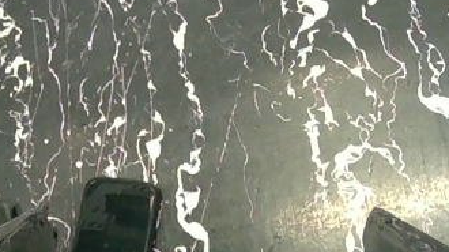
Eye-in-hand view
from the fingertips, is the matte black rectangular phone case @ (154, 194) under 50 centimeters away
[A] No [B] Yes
B
